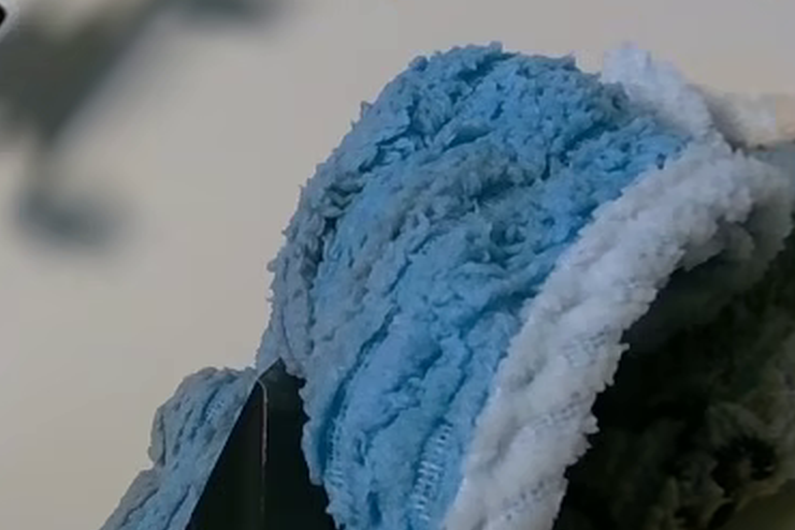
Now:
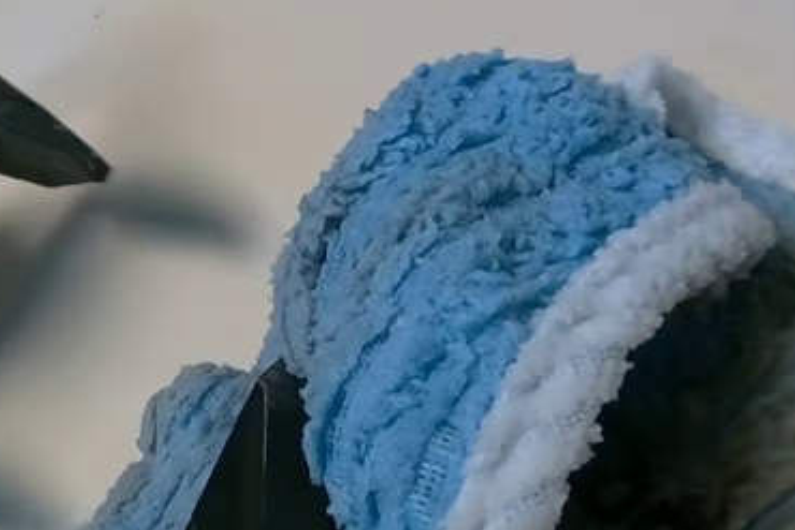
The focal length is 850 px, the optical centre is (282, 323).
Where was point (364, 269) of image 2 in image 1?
on the gripper
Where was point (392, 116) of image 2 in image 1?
on the gripper
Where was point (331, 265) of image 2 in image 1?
on the gripper
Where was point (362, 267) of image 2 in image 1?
on the gripper
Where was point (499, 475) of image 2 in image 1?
on the gripper
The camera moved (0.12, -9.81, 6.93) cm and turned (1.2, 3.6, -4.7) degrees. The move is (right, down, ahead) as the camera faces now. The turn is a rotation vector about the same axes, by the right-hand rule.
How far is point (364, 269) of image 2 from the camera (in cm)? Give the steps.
Match in image 1: it moves with the camera, so can't triangulate
Estimated depth ≈ 10.1 cm
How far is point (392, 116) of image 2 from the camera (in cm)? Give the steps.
Match in image 1: it moves with the camera, so can't triangulate
Estimated depth ≈ 11.0 cm
